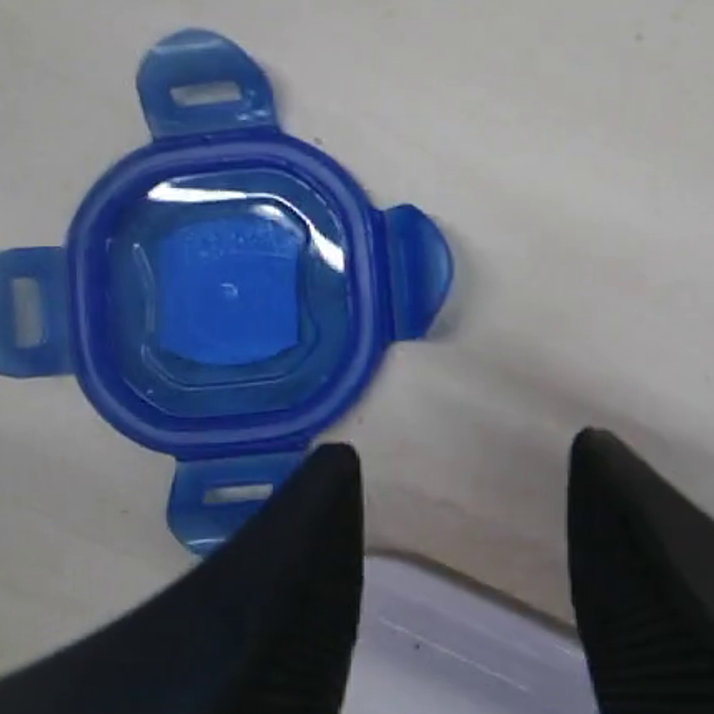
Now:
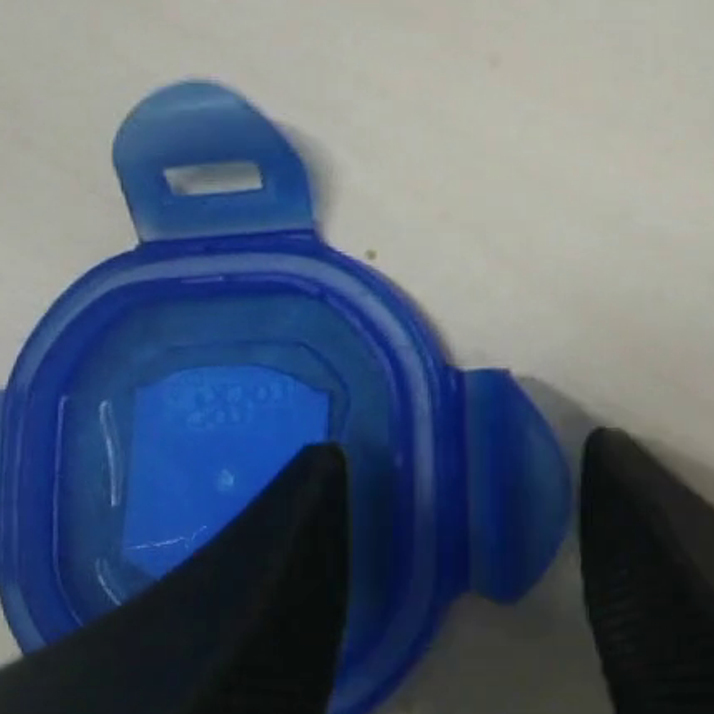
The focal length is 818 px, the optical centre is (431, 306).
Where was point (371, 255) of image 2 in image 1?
[319, 141]
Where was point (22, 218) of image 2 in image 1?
[59, 123]
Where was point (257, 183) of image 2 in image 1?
[237, 96]
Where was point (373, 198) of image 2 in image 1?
[317, 102]
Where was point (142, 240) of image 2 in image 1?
[155, 137]
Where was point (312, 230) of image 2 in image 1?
[277, 126]
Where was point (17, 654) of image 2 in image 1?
[92, 419]
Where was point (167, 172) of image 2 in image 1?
[172, 90]
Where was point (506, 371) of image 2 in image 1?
[411, 206]
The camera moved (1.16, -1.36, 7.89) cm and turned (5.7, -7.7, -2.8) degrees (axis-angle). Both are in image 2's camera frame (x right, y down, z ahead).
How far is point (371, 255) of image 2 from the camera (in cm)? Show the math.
Match in image 1: (319, 141)
Lens distortion: small
Without the rotation = (319, 141) rotated by (-5.7, 7.7, 2.8) degrees = (437, 223)
Disparity in x = 437 - 371 = 66 px
Pixels from centre = 437 - 431 = 6 px
Depth = (focal length * move right - pixels from centre * move ahead) / disparity = (818 * 1.16 - 6 * 7.89) / 66 = (948.88 - 47.34) / 66 = 901.54 / 66 = 13.7 cm
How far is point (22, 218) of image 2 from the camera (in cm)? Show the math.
Match in image 1: (59, 123)
Lens distortion: small
Without the rotation = (59, 123) rotated by (-5.7, 7.7, 2.8) degrees = (197, 200)
Disparity in x = 197 - 22 = 175 px
Pixels from centre = 197 - 431 = -234 px
Depth = (focal length * move right - pixels from centre * move ahead) / disparity = (818 * 1.16 - (-234) * 7.89) / 175 = (948.88 - (-1846.26)) / 175 = 2795.14 / 175 = 16.0 cm
